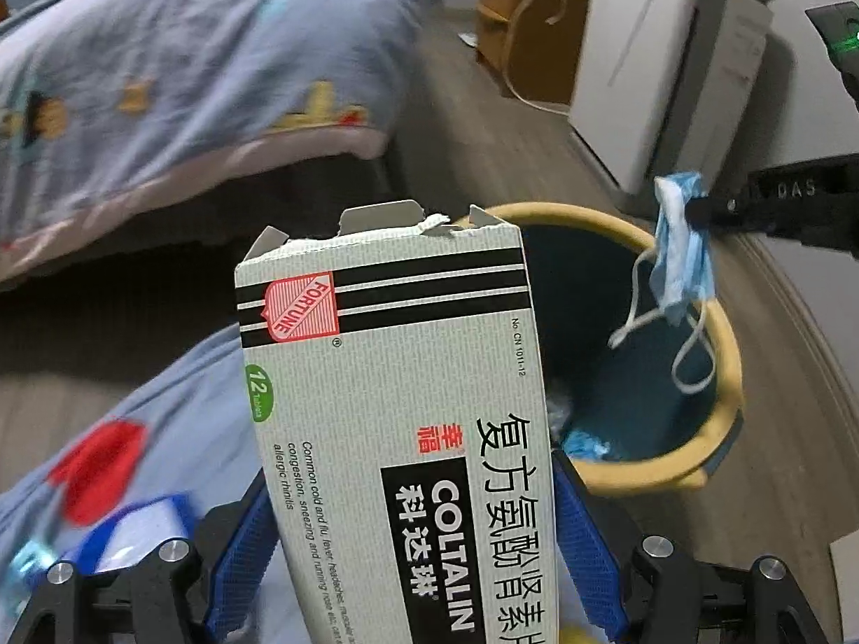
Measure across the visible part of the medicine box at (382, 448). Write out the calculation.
Physical size ~ 6.6 cm
Endpoints: (262, 465), (548, 426)
Size in the image = sqrt((548 - 262)**2 + (465 - 426)**2) = 289 px
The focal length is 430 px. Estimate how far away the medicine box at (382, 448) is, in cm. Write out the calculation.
Depth = focal length * physical size / size in the image = 430 * 6.6 / 289 = 9.8 cm
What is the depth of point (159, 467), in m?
0.240
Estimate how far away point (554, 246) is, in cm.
37.8
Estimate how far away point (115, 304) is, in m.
0.636
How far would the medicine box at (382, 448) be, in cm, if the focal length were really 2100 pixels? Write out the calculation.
Depth = focal length * physical size / size in the image = 2100 * 6.6 / 289 = 48.0 cm
